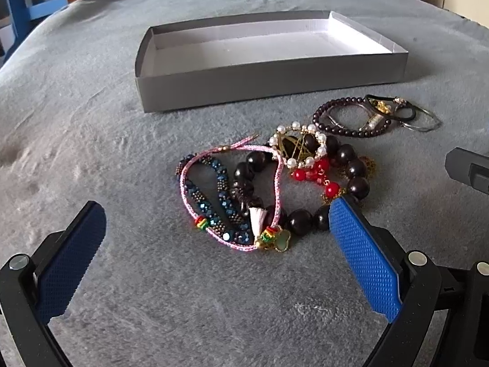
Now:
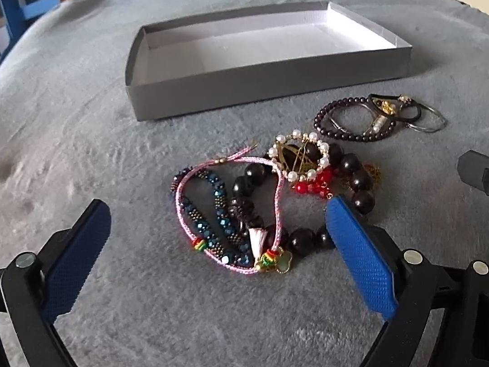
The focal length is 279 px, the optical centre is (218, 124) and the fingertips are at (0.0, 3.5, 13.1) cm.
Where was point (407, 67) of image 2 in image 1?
[403, 72]
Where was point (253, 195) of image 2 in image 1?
[254, 180]
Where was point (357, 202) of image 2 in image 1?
[353, 188]
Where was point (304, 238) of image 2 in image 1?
[302, 219]
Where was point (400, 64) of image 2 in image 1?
[396, 68]
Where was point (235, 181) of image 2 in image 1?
[237, 166]
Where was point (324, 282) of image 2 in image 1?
[321, 261]
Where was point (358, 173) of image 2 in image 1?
[353, 162]
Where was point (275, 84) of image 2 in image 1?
[276, 82]
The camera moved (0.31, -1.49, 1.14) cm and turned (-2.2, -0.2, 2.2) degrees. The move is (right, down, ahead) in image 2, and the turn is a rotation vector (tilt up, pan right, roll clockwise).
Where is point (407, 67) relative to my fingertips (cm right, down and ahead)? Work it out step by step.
In image 1: (403, 72)
Lens distortion: significant, but it mostly cancels in the depth
Corrected for the turn = (403, 72) rotated by (2.2, 0.2, -2.2) degrees = (404, 54)
Parallax in y = 54 - 67 = -13 px
Pixels from centre = 54 - 124 = -70 px
Depth = (focal length · move down - pixels from centre · move ahead) / parallax = (279 · (-1.49) - (-70) · 1.14) / (-13) = (-415.71 - (-79.8)) / (-13) = -335.91 / (-13) = 25.8 cm
Right of the camera ≈ 21.3 cm
Down from the camera ≈ -6.4 cm
Offset = (right, down, depth) - fingertips = (21.3, -6.4, 25.8) - (0.0, 3.5, 13.1) = (21.3, -9.9, 12.7) cm
Between the fingers? no
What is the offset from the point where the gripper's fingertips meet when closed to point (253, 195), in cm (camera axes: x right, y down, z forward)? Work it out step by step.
In image 1: (254, 180)
Lens distortion: small
Corrected for the turn = (254, 180) rotated by (2.2, 0.2, -2.2) degrees = (257, 168)
Parallax in y = 168 - 195 = -27 px
Pixels from centre = 168 - 124 = 44 px
Depth = (focal length · move down - pixels from centre · move ahead) / parallax = (279 · (-1.49) - 44 · 1.14) / (-27) = (-415.71 - 50.16) / (-27) = -465.87 / (-27) = 17.3 cm
Right of the camera = (x - centre x) · depth / focal length = (253 - 218) · 17.3 / 279 = 2.2 cm
Down from the camera = (y - centre y) · depth / focal length = (195 - 124) · 17.3 / 279 = 4.4 cm
Offset = (right, down, depth) - fingertips = (2.2, 4.4, 17.3) - (0.0, 3.5, 13.1) = (2.2, 0.9, 4.2) cm
Between the fingers? no
